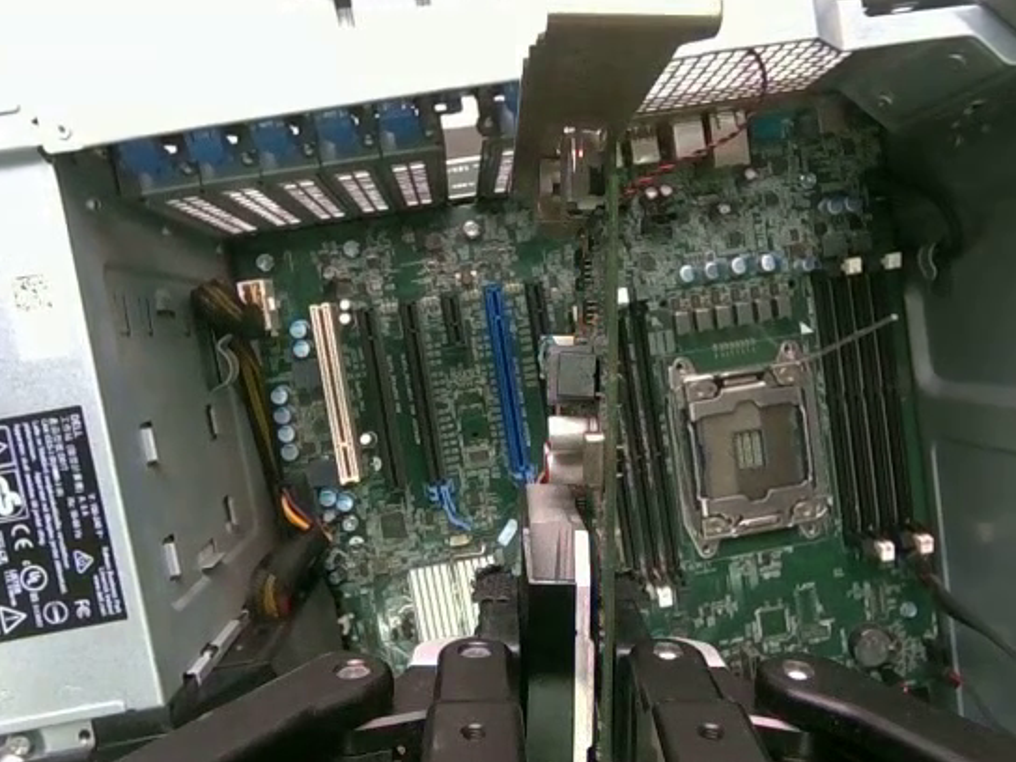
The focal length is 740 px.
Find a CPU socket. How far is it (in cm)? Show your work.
Pixel: (746, 424)
Edge pixels: (736, 372), (759, 532)
Size in pixels = √((759 − 736)² + (532 − 372)²) = 162 px
Actual size ≈ 8.2 cm
Depth = focal length × actual size ÷ size in pixels = 740 × 8.2 ÷ 162 = 37.5 cm
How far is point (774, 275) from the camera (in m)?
0.368
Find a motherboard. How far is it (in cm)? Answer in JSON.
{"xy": [770, 456], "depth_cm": 37.1}
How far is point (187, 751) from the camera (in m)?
0.082
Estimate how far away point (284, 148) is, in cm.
23.8
